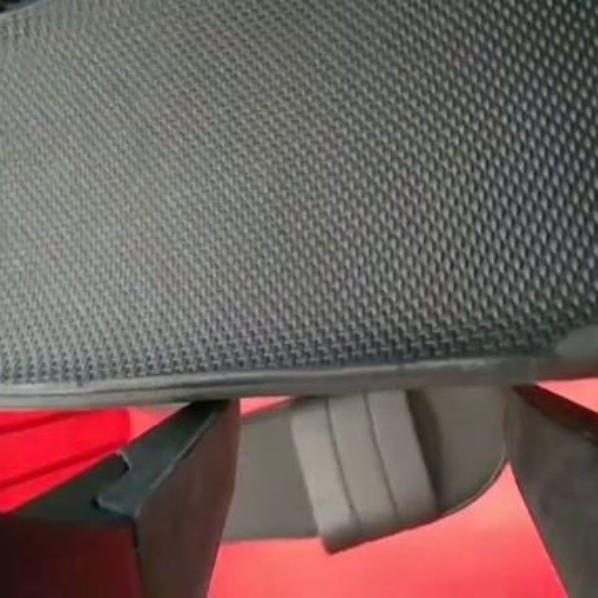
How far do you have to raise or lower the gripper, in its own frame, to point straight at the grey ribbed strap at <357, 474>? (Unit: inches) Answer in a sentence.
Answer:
The up/down offset of the grey ribbed strap at <357, 474> from the tool axis, in the end effector's frame, is 6.1 in down.
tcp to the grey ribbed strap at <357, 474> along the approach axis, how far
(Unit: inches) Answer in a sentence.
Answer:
Projected onto the approach axis, the distance from the fingertips to the grey ribbed strap at <357, 474> comes to 7.0 in.
